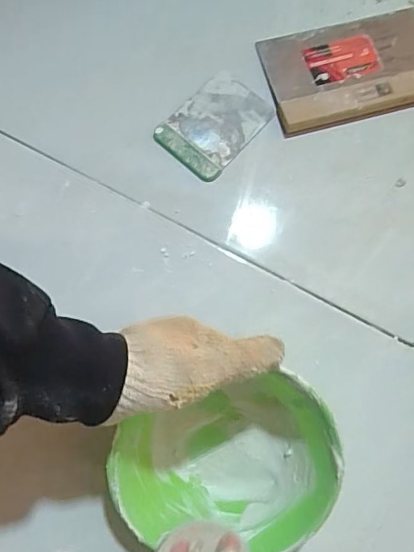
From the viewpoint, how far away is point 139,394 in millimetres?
281

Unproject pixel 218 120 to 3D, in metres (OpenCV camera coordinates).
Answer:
(0.012, -0.162, 0.484)

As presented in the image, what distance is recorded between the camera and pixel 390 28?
50.7 cm

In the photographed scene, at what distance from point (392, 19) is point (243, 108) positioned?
201mm

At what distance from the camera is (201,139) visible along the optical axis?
47.9cm

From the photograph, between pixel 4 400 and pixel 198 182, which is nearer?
pixel 4 400

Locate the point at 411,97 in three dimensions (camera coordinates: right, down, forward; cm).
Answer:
(21.2, -18.4, 47.6)

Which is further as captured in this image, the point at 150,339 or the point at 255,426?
the point at 255,426

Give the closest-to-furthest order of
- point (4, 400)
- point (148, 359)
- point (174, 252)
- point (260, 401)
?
point (4, 400) → point (148, 359) → point (260, 401) → point (174, 252)

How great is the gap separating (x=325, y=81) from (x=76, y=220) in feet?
0.966

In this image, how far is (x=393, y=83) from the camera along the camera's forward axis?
18.63 inches

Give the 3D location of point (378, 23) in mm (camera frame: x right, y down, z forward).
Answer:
(189, -277, 506)

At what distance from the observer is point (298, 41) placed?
1.628 feet

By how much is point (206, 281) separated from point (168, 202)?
89 mm

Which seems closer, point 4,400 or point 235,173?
point 4,400

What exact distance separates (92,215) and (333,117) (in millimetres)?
263

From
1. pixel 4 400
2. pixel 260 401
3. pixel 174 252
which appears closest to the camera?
pixel 4 400

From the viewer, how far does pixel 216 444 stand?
398 mm

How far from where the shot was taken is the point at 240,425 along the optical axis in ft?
1.288

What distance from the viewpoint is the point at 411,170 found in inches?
18.41

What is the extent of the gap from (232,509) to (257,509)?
0.079 ft

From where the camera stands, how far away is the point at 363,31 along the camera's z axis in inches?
19.82

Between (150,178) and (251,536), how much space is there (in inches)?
13.21
